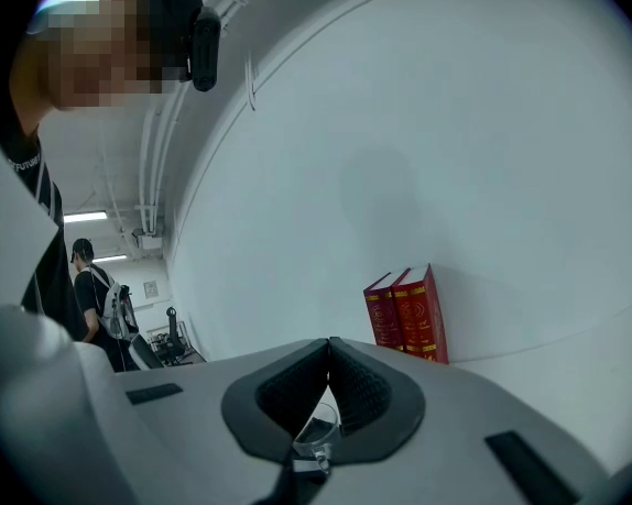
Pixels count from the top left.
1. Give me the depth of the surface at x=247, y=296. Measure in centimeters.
86.6 cm
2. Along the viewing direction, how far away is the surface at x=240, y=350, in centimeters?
107.1 cm
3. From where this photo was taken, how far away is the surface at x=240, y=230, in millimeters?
837 mm
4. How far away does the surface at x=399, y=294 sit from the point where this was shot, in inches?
9.1 in
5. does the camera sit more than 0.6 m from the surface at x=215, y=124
Yes
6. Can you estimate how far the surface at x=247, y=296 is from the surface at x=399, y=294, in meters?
0.829 m
